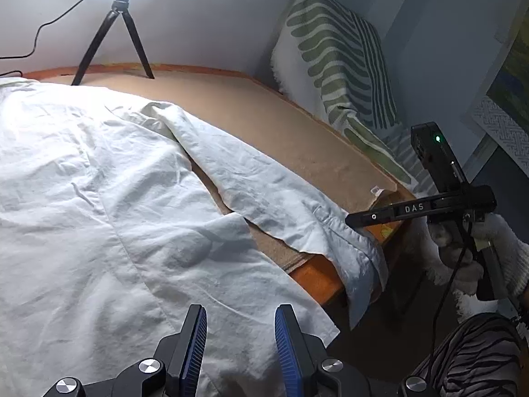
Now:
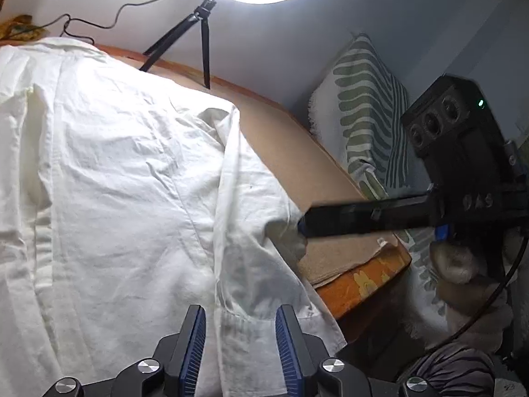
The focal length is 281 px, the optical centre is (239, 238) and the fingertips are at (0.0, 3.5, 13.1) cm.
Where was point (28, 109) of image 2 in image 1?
out of view
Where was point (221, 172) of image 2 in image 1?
[157, 166]
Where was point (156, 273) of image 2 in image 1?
[79, 309]
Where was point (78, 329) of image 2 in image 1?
[11, 385]
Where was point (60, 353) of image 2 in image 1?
out of view
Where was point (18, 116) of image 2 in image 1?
out of view
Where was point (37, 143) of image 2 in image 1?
out of view
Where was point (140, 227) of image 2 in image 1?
[61, 260]
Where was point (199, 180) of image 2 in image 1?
[128, 184]
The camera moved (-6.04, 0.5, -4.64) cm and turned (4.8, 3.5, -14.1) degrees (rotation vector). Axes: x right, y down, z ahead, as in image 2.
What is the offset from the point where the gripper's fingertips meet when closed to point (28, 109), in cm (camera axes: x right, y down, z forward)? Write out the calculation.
In image 1: out of view, so can't triangulate
Depth by eye ≈ 17.8 cm
Right of the camera ≈ -18.9 cm
Down from the camera ≈ -11.5 cm
From the fingertips = (right, down, depth) - fingertips = (-18.9, -11.5, 17.8) - (0.0, 3.5, 13.1) = (-18.9, -15.0, 4.7) cm
Is that point where the fingertips would close? no
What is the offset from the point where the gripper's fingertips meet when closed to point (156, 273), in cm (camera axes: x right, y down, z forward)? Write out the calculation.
In image 1: (79, 309)
Lens distortion: too large to triangulate
Depth by eye ≈ 18.8 cm
Right of the camera ≈ -5.8 cm
Down from the camera ≈ 2.5 cm
From the fingertips = (right, down, depth) - fingertips = (-5.8, 2.5, 18.8) - (0.0, 3.5, 13.1) = (-5.8, -1.0, 5.7) cm
Is that point where the fingertips would close? no
